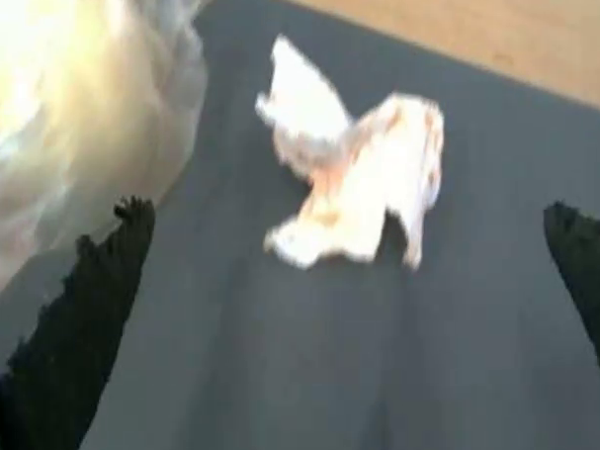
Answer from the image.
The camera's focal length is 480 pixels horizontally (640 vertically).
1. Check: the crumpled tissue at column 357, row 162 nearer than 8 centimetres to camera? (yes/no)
no
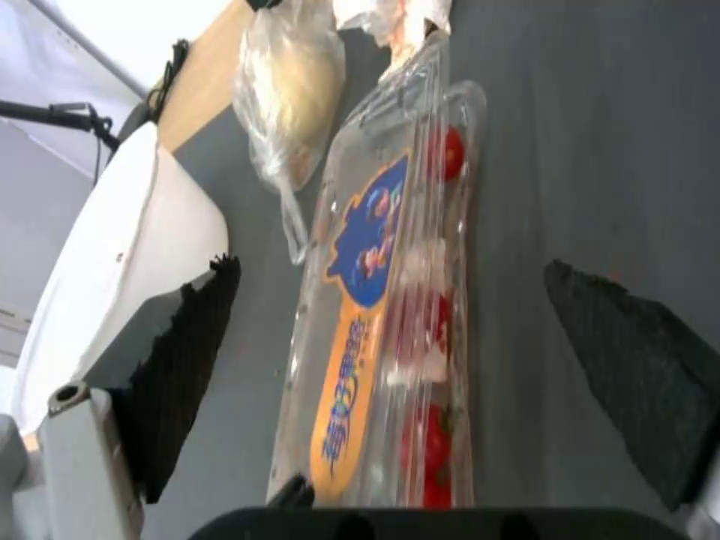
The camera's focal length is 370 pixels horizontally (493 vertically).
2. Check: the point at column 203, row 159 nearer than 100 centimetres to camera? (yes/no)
yes
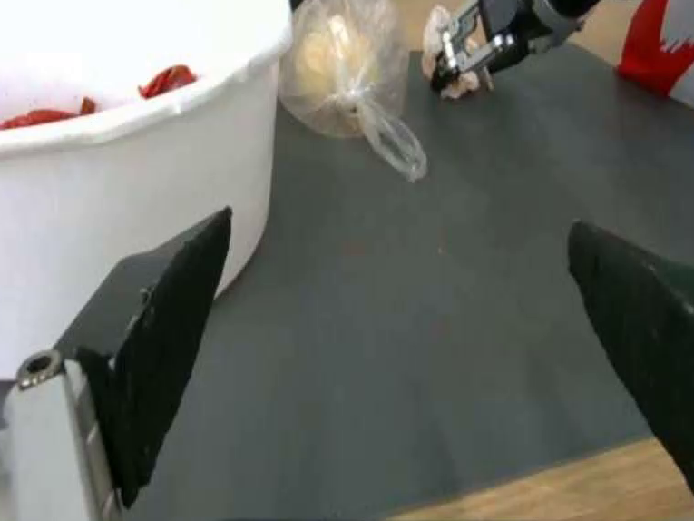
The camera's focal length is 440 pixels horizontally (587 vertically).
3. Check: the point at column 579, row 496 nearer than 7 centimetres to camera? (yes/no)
no
